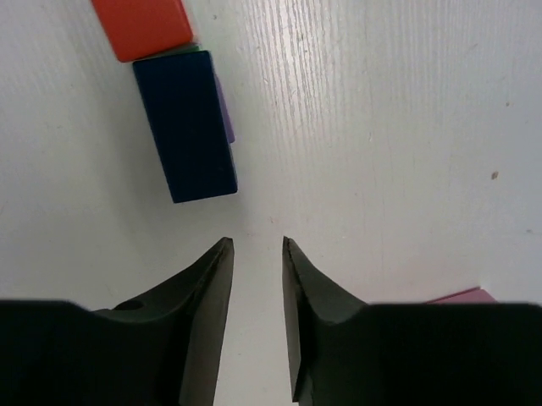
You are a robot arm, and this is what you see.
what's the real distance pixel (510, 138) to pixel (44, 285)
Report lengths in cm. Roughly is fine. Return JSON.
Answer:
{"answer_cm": 38}
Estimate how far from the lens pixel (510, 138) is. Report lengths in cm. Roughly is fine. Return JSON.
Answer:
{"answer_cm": 25}
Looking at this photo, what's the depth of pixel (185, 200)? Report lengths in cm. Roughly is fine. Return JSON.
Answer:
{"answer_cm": 15}
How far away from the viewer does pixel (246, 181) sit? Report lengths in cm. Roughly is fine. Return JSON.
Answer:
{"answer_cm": 24}
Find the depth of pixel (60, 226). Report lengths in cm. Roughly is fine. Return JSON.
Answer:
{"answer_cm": 24}
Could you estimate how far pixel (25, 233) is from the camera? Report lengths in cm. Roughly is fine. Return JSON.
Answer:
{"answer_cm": 24}
